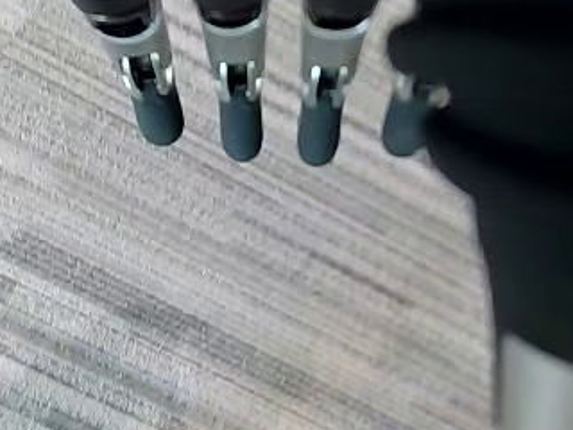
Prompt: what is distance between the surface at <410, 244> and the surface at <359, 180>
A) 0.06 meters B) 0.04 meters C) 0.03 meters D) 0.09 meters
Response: D) 0.09 meters

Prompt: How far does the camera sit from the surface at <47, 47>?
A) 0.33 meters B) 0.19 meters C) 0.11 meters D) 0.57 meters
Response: D) 0.57 meters

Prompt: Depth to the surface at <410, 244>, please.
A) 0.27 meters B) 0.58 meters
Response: B) 0.58 meters

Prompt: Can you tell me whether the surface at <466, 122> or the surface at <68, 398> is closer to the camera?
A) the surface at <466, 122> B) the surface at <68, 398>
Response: A) the surface at <466, 122>

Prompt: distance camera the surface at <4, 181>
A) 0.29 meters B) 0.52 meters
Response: B) 0.52 meters

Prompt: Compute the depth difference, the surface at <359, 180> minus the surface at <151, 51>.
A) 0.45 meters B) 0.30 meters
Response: A) 0.45 meters

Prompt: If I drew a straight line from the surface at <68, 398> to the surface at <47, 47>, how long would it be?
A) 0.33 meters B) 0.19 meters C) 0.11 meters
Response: A) 0.33 meters

